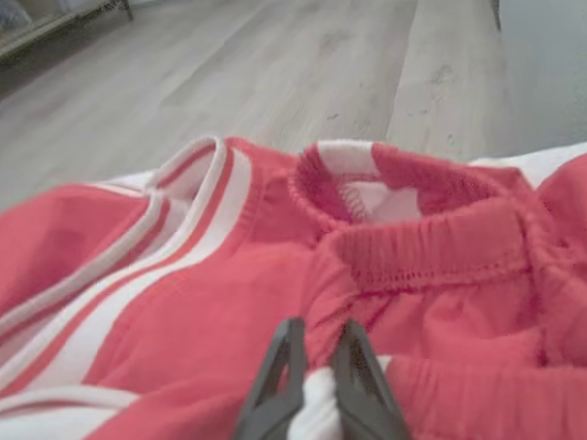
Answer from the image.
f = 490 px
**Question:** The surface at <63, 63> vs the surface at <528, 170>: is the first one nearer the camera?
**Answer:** nope

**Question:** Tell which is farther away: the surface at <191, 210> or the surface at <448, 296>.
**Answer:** the surface at <191, 210>

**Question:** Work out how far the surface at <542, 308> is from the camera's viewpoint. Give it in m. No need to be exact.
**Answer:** approx. 0.11 metres

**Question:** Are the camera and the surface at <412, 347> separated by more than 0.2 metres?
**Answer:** nope

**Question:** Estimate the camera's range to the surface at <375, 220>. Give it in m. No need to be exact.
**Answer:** approx. 0.16 metres

